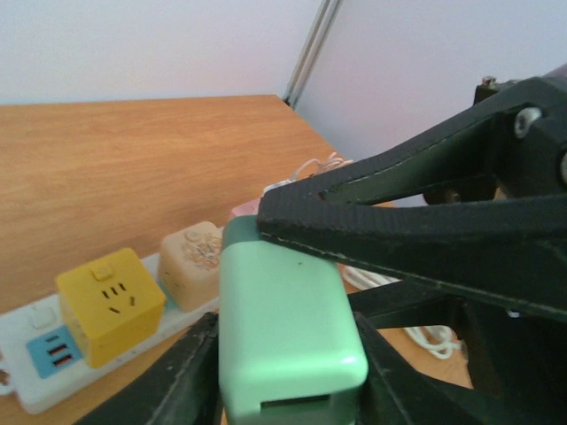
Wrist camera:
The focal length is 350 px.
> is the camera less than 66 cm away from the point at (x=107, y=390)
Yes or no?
yes
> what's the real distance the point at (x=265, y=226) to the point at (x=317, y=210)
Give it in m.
0.012
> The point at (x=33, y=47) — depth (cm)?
45.1
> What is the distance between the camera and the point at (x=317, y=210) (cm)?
7.5
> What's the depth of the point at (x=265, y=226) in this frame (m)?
0.079
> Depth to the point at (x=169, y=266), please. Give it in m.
0.307
